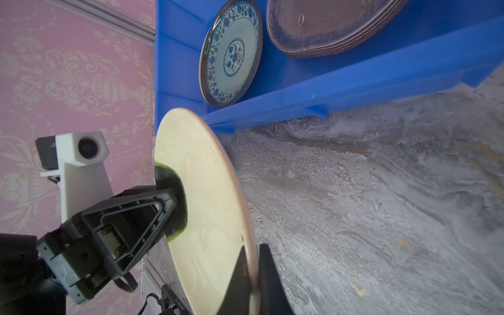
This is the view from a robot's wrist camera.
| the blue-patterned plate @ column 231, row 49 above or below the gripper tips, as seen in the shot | above |
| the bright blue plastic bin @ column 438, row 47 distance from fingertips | 12.1 cm |
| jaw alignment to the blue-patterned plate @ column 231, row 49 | left: 3.5 cm, then up: 10.1 cm |
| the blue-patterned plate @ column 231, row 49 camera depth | 28.4 cm |
